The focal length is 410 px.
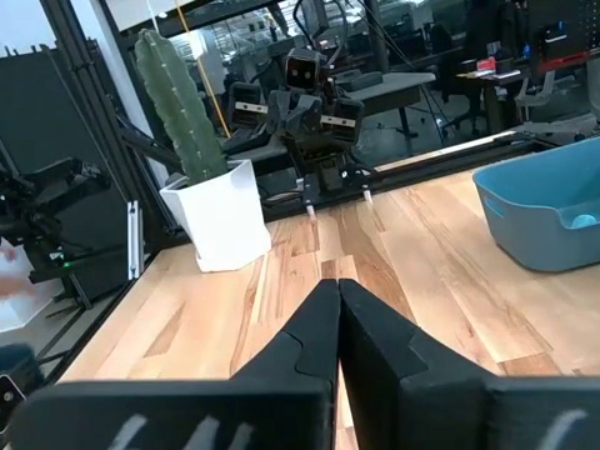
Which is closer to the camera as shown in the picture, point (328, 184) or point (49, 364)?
point (49, 364)

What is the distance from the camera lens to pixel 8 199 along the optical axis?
74.3 centimetres

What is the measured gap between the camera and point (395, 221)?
0.608 meters

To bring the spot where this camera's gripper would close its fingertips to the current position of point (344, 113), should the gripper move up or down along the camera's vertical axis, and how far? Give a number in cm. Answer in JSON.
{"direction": "up", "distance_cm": 17.8}

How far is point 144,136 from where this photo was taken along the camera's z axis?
722mm

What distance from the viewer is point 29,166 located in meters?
2.678

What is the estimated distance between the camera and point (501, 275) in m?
0.410

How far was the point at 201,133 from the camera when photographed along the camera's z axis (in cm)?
59.2

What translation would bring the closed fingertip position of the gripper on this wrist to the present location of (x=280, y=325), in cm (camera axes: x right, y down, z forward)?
(-3.2, 9.1, 33.1)

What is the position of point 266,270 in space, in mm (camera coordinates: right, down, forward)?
(-47, 65, 576)

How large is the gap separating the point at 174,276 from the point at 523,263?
496mm

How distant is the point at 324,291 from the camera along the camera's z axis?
96mm

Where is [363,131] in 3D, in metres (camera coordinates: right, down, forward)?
(0.107, -0.157, 0.682)

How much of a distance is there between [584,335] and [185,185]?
1.779 feet

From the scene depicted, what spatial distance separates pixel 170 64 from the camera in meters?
0.567

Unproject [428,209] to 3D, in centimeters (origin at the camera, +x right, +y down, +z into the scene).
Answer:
(19.5, -2.4, 61.5)

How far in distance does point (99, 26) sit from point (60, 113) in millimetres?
896

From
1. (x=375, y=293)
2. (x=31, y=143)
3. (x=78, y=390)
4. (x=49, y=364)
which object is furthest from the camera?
(x=31, y=143)

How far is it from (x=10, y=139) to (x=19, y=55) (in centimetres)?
60.0

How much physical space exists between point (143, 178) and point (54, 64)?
2.758 m

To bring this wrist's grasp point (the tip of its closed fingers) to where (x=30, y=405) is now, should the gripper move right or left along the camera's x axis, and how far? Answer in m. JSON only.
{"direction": "left", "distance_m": 0.035}

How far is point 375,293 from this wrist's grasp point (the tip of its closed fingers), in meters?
0.348

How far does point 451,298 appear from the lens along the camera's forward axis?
0.400 meters

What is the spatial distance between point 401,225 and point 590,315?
286mm

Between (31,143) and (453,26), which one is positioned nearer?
(31,143)

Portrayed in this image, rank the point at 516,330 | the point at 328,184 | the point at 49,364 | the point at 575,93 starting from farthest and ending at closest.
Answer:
the point at 575,93, the point at 328,184, the point at 49,364, the point at 516,330

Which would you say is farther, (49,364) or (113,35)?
(113,35)
